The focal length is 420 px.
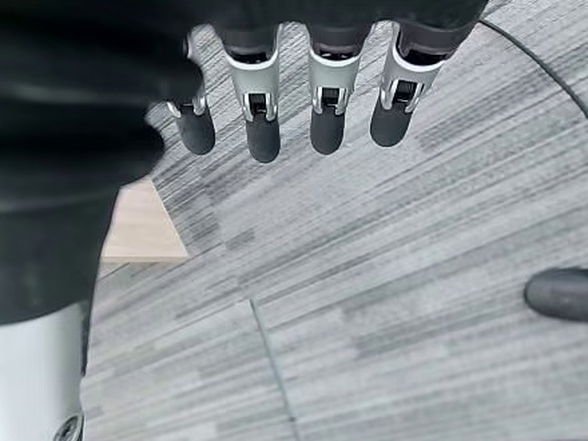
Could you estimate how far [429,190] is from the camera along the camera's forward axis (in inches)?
24.56

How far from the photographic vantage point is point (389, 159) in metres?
0.650

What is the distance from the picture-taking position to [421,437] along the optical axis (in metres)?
0.615

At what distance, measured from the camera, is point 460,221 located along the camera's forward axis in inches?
23.82

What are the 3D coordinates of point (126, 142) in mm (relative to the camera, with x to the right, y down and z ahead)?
(-24, -11, 59)

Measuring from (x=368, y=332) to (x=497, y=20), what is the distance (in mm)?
458

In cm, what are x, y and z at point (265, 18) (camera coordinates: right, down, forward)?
(-0.5, -3.4, 7.2)

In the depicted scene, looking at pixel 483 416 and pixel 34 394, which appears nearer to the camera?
pixel 34 394

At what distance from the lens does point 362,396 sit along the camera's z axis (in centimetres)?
65.4

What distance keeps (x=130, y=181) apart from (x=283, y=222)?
2.159 ft

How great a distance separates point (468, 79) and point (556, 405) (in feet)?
1.422

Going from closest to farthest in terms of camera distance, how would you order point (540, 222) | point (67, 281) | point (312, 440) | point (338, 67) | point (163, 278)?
1. point (67, 281)
2. point (338, 67)
3. point (540, 222)
4. point (312, 440)
5. point (163, 278)

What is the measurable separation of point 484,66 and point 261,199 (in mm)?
378

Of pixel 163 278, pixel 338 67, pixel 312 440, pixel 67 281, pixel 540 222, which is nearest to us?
pixel 67 281

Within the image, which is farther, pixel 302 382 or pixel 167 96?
pixel 302 382

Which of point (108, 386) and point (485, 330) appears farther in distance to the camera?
point (108, 386)

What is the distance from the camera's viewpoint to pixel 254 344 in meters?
0.739

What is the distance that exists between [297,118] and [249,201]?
0.538ft

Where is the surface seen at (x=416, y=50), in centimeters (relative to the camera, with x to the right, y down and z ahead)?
(3.5, -4.9, 12.9)

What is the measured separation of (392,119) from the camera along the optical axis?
0.175 meters

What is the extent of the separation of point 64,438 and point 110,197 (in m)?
0.065

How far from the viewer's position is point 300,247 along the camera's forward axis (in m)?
0.709

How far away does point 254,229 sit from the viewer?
74.8 centimetres
